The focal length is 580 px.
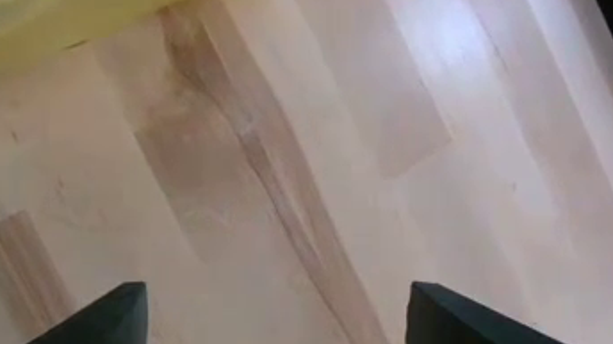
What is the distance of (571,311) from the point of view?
28.7cm

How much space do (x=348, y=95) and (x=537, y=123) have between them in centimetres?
10.9

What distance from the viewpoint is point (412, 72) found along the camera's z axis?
0.875 feet

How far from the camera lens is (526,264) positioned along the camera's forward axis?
0.28 metres

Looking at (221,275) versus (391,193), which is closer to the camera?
(221,275)

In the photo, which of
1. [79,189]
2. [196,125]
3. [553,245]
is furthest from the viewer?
[553,245]

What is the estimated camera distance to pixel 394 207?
24.7 centimetres

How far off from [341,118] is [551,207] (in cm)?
12.2

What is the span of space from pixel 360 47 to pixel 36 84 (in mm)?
134

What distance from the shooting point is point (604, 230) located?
310 millimetres

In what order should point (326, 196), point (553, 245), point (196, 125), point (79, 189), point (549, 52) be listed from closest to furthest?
point (79, 189) → point (196, 125) → point (326, 196) → point (553, 245) → point (549, 52)

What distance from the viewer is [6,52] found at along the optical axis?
158 mm

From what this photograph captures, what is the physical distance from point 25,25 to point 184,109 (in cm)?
7.2

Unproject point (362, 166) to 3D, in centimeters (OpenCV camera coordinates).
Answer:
(2.2, -0.2, 24.3)

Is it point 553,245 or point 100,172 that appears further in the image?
point 553,245

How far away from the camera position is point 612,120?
13.00 inches

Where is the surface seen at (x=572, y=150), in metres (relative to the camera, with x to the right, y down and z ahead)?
(0.132, -0.010, 0.310)

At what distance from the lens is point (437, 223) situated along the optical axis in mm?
257

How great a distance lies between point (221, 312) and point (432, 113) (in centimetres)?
13.2

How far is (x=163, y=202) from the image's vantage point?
0.20 meters

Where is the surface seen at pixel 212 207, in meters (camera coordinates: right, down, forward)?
(-0.034, 0.013, 0.206)
